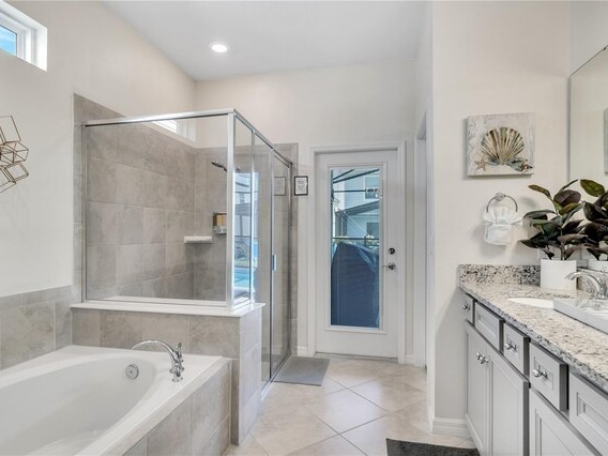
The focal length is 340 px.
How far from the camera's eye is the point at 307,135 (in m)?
3.28

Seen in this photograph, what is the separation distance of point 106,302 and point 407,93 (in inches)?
118

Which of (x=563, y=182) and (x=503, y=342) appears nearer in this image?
(x=503, y=342)

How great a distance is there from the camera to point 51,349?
6.31ft

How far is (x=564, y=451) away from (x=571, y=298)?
824 millimetres

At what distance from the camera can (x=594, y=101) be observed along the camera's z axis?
5.81 ft

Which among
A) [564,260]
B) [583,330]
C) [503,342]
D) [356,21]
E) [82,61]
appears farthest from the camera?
[356,21]

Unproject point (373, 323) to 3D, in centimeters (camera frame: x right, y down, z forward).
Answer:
(66, 92, 324)

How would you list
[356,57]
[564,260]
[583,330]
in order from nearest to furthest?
[583,330], [564,260], [356,57]

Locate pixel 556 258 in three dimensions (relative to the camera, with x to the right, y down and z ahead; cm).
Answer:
(144, 17, 196)

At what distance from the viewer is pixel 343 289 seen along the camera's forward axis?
3.30m

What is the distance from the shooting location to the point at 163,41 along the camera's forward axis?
280 cm

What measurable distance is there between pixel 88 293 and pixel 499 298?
2.41 m

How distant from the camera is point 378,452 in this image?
1853 millimetres

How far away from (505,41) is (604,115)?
0.69 metres

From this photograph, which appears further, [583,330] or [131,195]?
[131,195]

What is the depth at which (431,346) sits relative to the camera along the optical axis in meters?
2.12

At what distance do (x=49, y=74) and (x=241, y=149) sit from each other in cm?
117

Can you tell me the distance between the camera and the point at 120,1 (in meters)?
2.30

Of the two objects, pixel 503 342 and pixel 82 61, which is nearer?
pixel 503 342

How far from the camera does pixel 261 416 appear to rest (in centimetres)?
218

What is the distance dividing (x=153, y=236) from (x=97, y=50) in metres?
1.36

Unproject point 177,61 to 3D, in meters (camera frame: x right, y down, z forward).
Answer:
(-1.20, -1.57, 3.13)
